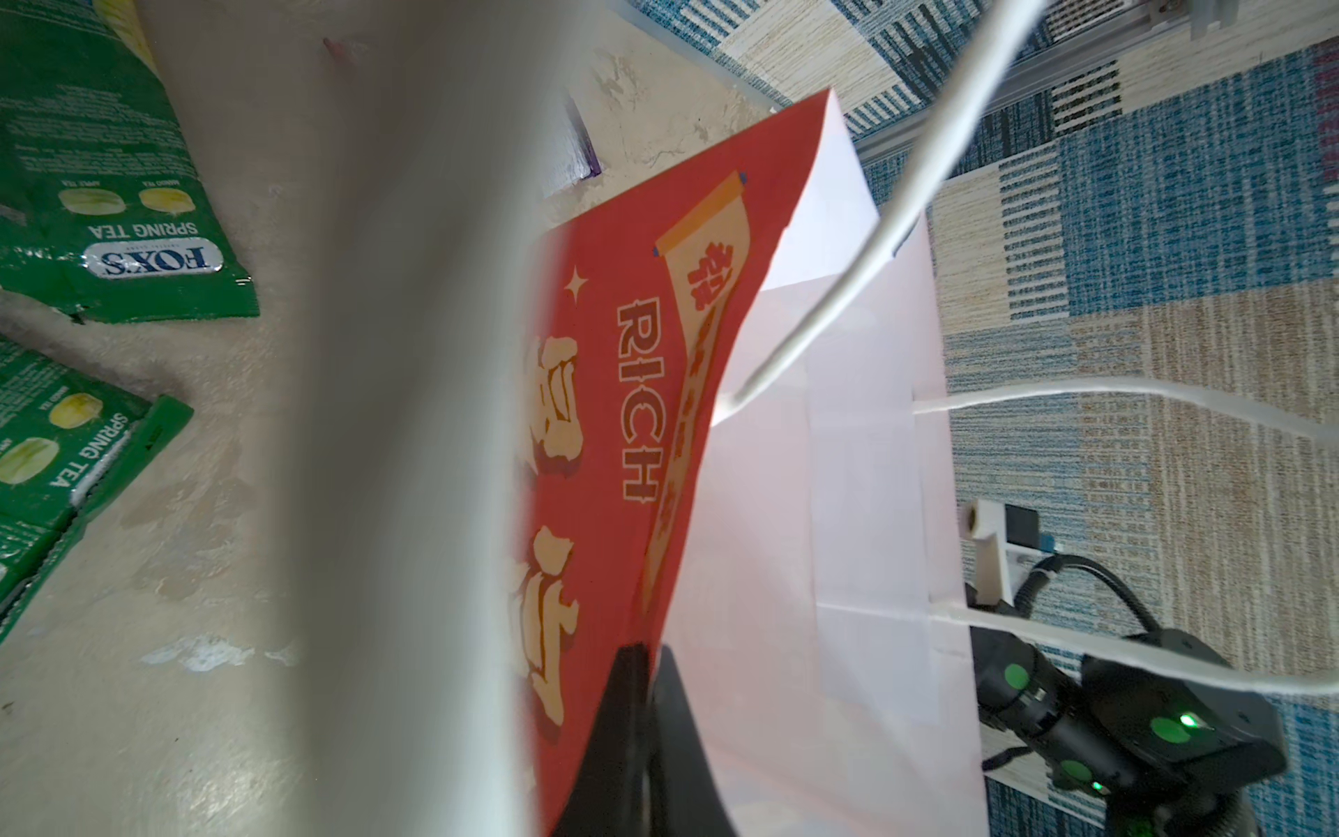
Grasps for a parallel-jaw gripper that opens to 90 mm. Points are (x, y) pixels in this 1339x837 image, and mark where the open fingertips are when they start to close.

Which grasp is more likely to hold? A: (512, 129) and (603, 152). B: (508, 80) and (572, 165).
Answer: A

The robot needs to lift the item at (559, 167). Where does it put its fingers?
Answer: [[528, 121], [586, 204]]

